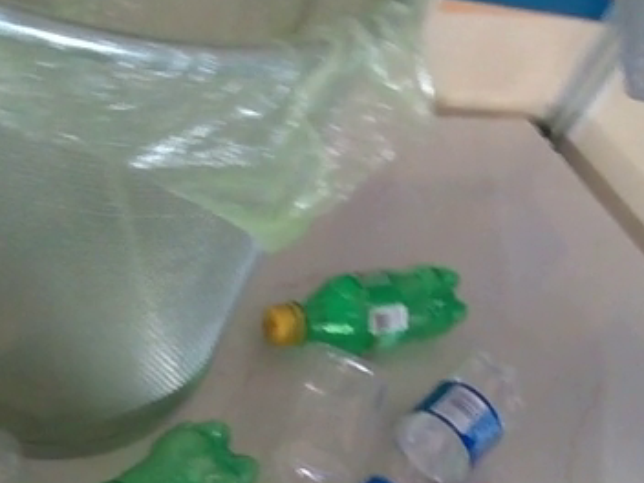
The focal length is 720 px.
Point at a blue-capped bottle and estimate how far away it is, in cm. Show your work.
Pixel: (465, 416)
Opposite edges: (403, 417), (469, 475)
Apparent size = √((469 - 403)² + (475 - 417)²) = 88 px
Actual size ≈ 5.5 cm
Depth = focal length × actual size / apparent size = 720 × 5.5 / 88 = 45.0 cm
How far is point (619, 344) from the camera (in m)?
0.669
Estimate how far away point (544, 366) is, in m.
0.614
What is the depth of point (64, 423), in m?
0.390
